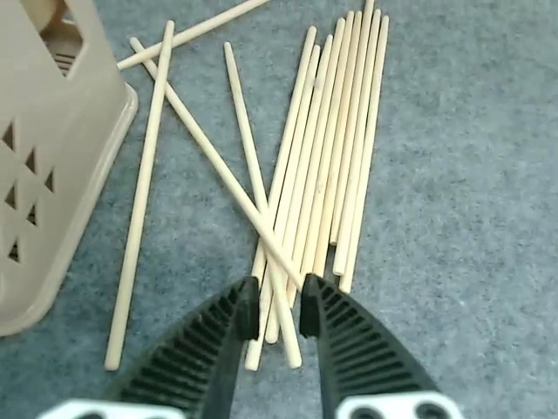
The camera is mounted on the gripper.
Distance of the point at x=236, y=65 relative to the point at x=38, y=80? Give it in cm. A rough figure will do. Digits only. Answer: 12
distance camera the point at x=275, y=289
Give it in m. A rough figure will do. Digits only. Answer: 0.18
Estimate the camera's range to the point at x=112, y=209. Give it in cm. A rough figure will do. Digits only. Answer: 19
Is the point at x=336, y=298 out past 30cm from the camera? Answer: No.
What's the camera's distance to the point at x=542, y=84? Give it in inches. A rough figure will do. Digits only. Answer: 10
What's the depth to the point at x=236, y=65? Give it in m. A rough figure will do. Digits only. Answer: 0.24
